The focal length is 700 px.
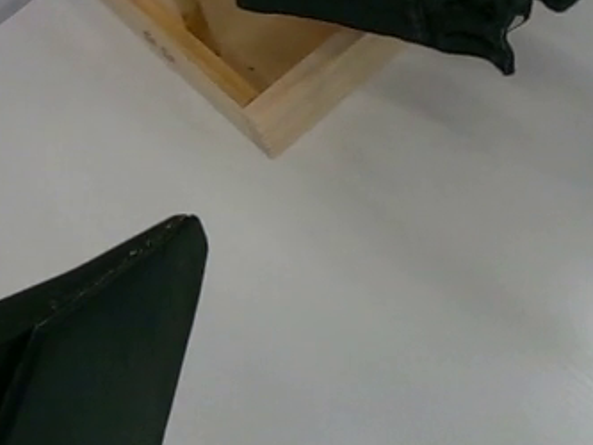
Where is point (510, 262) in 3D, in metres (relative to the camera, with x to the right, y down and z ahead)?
(0.135, 0.026, 0.432)

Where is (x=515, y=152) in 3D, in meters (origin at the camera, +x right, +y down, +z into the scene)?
(0.150, -0.048, 0.460)

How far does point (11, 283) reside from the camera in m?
0.488

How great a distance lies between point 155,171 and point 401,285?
191 mm

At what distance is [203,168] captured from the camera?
0.498m

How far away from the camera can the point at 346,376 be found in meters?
0.424

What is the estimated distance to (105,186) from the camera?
0.506 metres

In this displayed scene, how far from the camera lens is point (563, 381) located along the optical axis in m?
0.398

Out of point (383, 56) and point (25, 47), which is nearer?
point (383, 56)

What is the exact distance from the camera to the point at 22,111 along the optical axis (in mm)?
545

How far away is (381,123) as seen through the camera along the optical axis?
48.7 centimetres

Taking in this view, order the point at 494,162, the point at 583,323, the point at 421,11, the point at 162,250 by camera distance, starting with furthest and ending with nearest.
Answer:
1. the point at 494,162
2. the point at 583,323
3. the point at 421,11
4. the point at 162,250

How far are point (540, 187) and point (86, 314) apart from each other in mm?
394

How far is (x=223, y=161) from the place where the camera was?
0.497 m

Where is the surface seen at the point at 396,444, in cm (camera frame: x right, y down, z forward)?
(5.7, 12.4, 40.4)

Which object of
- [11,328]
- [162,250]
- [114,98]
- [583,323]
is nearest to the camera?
[11,328]

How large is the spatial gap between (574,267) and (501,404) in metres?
0.097

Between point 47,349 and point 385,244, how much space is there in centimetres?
36.8

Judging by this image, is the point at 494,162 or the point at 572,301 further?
the point at 494,162

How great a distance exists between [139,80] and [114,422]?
45.5 centimetres

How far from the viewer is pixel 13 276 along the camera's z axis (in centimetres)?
48.9

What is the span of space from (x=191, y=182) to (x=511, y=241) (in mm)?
221
